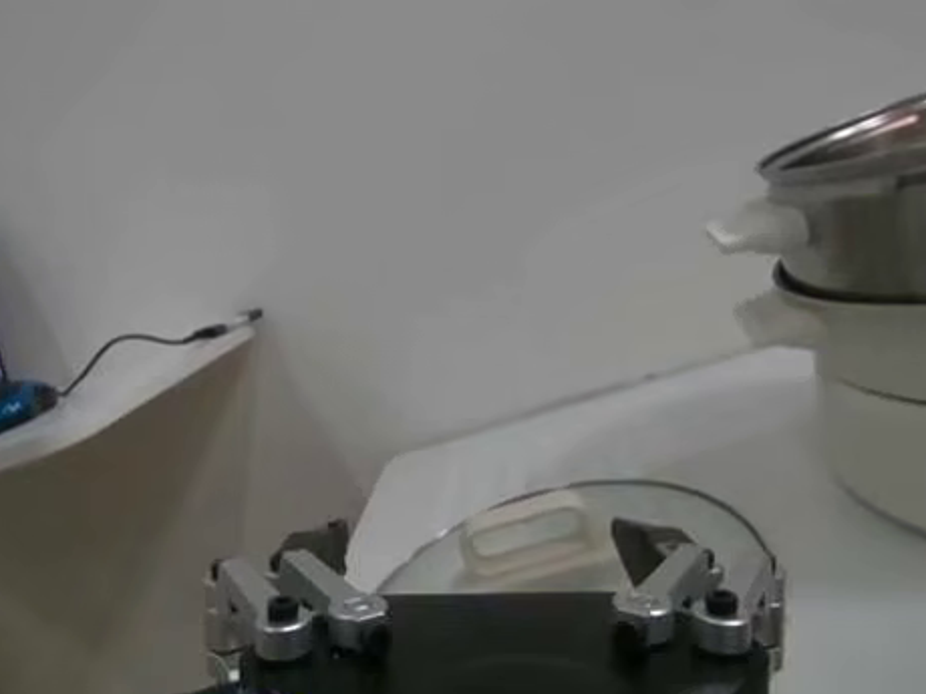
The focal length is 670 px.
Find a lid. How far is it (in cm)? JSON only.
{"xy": [546, 544], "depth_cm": 42.2}
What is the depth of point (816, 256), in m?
0.352
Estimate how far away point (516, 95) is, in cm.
67.2
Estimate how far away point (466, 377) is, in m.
0.764
